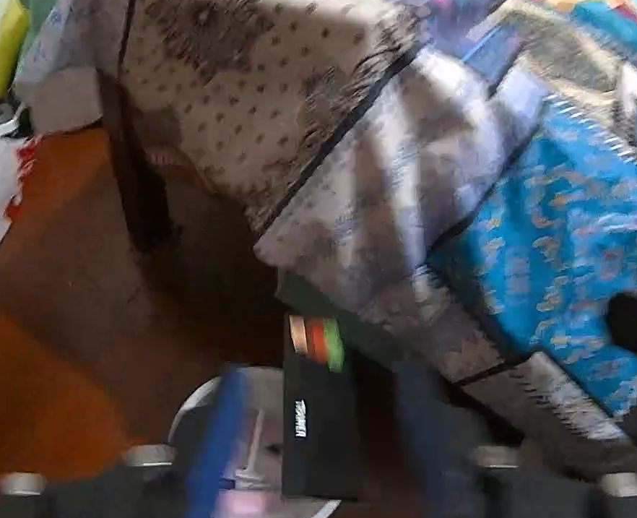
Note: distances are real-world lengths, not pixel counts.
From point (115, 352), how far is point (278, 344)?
0.24 meters

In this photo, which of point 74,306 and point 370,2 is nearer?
point 370,2

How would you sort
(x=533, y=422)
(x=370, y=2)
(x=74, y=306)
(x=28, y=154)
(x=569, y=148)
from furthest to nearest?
(x=28, y=154) > (x=74, y=306) > (x=533, y=422) > (x=569, y=148) > (x=370, y=2)

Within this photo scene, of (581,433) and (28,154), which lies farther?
(28,154)

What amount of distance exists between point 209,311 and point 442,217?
447 millimetres

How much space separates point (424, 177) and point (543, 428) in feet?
0.85

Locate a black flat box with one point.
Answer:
(320, 431)

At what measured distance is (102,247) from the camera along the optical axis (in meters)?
0.66

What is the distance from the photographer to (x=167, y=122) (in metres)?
0.34

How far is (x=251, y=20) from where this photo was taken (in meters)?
0.26

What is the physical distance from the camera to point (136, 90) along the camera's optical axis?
34.1 centimetres

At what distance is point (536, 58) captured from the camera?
14.94 inches

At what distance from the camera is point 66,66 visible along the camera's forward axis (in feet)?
1.10

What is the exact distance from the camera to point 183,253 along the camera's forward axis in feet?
2.25

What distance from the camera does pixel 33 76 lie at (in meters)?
0.32

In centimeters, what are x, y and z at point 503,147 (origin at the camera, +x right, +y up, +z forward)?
(13.4, 8.2, 29.6)

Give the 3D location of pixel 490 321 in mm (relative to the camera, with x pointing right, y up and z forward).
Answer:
(128, -46, 311)

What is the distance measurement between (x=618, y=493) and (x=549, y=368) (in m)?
0.28
